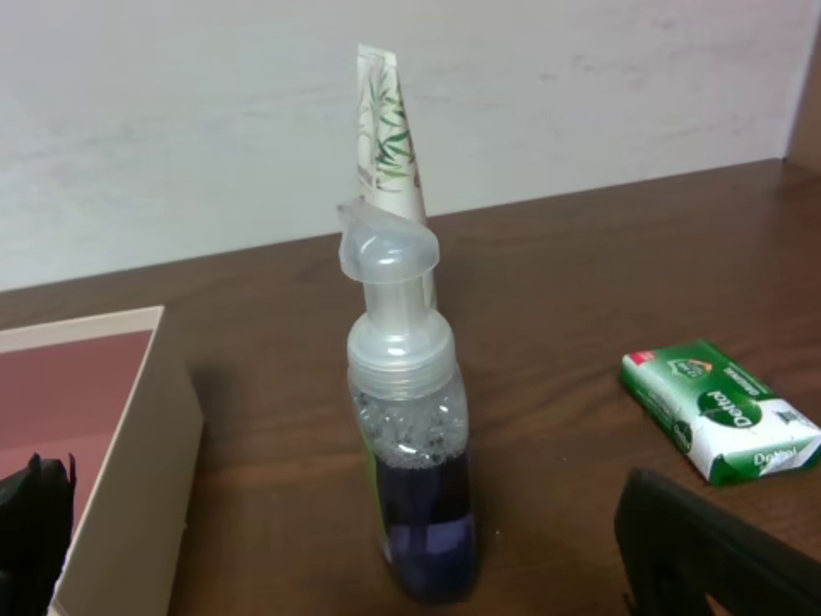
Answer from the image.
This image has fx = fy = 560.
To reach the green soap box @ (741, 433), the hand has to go right.
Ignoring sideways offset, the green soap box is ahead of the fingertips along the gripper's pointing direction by 15.2 centimeters.
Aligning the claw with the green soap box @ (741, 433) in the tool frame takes 19.7 centimeters right and 10.0 centimeters down.
